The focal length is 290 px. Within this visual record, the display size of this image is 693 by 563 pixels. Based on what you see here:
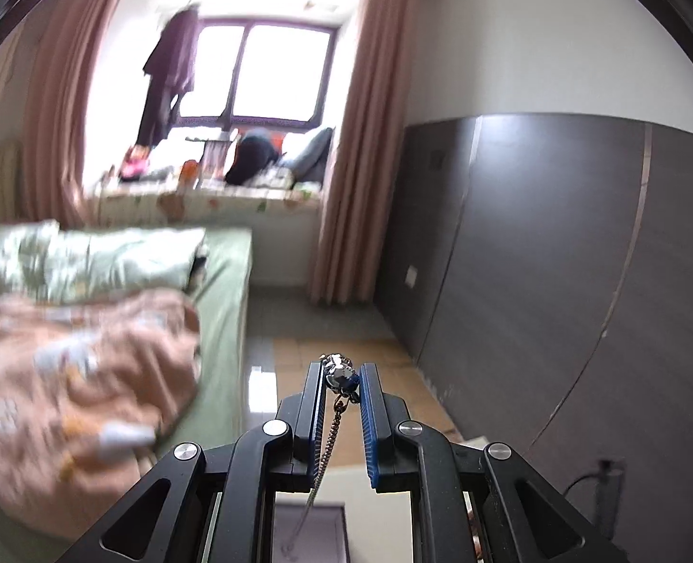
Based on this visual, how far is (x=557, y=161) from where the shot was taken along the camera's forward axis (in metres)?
0.64

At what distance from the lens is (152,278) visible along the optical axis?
65.9 cm

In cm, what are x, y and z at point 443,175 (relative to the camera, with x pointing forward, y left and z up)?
(123.3, -44.3, 48.7)

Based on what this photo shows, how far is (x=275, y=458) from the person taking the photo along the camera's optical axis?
67 mm

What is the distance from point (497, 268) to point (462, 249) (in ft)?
0.70

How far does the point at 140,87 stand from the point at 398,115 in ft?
6.42

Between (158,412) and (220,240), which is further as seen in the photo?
(220,240)

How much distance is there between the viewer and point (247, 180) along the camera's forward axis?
172.8 cm

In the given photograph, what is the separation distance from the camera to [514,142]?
0.81 meters

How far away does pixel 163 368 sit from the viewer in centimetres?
41.1

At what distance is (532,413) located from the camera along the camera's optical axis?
68.1 cm

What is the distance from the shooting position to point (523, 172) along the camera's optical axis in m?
0.78

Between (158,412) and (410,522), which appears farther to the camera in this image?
(158,412)

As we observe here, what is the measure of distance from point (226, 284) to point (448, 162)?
1.06 meters

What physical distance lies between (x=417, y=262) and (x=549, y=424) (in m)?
1.00

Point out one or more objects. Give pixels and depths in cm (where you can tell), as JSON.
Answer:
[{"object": "silver necklace", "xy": [338, 377]}, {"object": "box", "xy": [310, 536], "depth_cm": 23.9}]

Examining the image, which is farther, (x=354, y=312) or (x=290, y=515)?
(x=354, y=312)

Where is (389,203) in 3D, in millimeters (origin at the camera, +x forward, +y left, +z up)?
(1685, -252, 460)
